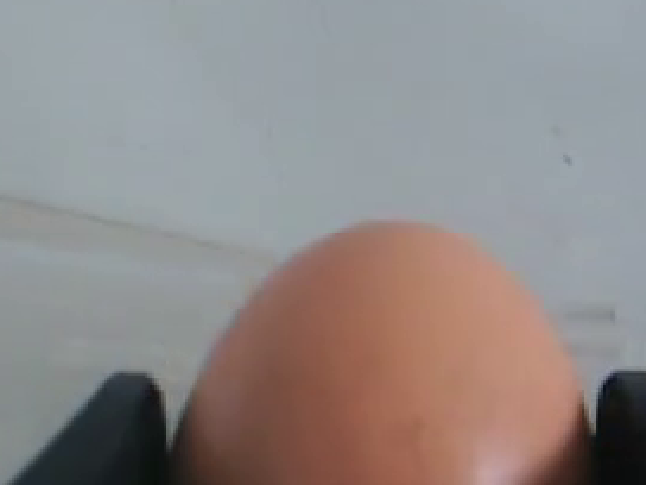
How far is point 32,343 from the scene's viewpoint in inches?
16.56

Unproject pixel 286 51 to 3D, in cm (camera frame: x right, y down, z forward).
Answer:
(-1.4, -7.0, 42.4)

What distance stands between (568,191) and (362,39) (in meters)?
0.090

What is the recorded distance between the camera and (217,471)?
10.1 centimetres

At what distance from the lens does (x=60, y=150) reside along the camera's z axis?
19.53 inches

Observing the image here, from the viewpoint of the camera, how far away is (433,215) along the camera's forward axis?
1.408ft

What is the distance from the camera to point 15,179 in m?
0.515

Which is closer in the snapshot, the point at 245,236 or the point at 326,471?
the point at 326,471

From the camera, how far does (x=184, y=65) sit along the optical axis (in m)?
0.448

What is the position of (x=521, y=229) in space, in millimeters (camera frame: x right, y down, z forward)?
(71, -5, 416)

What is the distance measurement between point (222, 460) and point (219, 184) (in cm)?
36.9

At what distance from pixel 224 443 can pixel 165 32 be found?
0.361 m

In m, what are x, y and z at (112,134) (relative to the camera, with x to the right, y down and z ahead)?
(-0.085, -0.044, 0.480)

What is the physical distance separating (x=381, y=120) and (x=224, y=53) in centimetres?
6.6

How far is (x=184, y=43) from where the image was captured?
443mm

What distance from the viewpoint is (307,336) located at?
10.2 centimetres

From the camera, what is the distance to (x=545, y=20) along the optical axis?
37.3 centimetres

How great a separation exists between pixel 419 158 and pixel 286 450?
0.329 m

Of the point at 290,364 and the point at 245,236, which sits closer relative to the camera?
the point at 290,364

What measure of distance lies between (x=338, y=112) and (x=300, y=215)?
0.049 metres

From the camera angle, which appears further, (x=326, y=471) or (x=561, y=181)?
(x=561, y=181)
